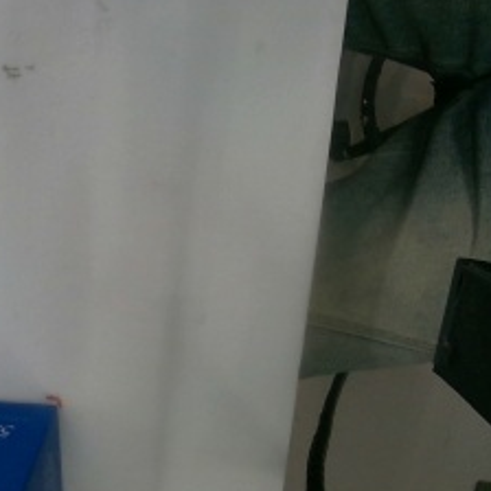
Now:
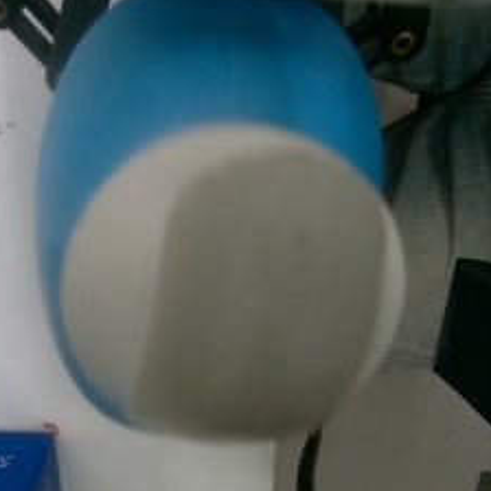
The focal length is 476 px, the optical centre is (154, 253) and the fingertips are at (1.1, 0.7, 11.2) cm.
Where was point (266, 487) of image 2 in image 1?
[277, 480]
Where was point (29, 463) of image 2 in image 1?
[30, 436]
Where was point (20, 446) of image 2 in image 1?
[22, 417]
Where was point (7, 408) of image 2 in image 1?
[9, 376]
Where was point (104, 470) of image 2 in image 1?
[107, 447]
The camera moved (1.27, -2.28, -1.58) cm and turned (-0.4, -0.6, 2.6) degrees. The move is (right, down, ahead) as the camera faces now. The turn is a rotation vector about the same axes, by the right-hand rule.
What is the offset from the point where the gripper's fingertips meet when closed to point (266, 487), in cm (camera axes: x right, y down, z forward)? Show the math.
Same point in image 1: (277, 480)
Lens distortion: small
Corrected for the turn = (277, 480) rotated by (0.4, 0.6, -2.6) degrees = (292, 471)
Shift in x = 292 - 266 = 26 px
Pixels from centre = 292 - 154 = 138 px
Depth = (focal length * move right - pixels from centre * move ahead) / shift = (476 * 1.27 - 138 * (-1.58)) / 26 = (604.52 - (-218.04)) / 26 = 822.56 / 26 = 31.6 cm
Right of the camera = (x - centre x) * depth / focal length = (266 - 154) * 31.6 / 476 = 7.4 cm
Down from the camera = (y - centre y) * depth / focal length = (487 - 253) * 31.6 / 476 = 15.5 cm
From the fingertips = (right, down, depth) - fingertips = (7.4, 15.5, 31.6) - (1.1, 0.7, 11.2) = (6.3, 14.8, 20.4) cm
Between the fingers? no
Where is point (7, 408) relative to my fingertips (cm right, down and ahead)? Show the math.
Same point in image 1: (9, 376)
Lens distortion: small
Corrected for the turn = (9, 376) rotated by (0.4, 0.6, -2.6) degrees = (20, 378)
Shift in y = 378 - 408 = -30 px
Pixels from centre = 378 - 253 = 125 px
Depth = (focal length * move down - pixels from centre * move ahead) / shift = (476 * (-2.28) - 125 * (-1.58)) / (-30) = (-1085.28 - (-197.5)) / (-30) = -887.78 / (-30) = 29.6 cm
Right of the camera = (x - centre x) * depth / focal length = (7 - 154) * 29.6 / 476 = -9.1 cm
Down from the camera = (y - centre y) * depth / focal length = (408 - 253) * 29.6 / 476 = 9.6 cm
From the fingertips = (right, down, depth) - fingertips = (-9.1, 9.6, 29.6) - (1.1, 0.7, 11.2) = (-10.2, 8.9, 18.4) cm
Between the fingers? no
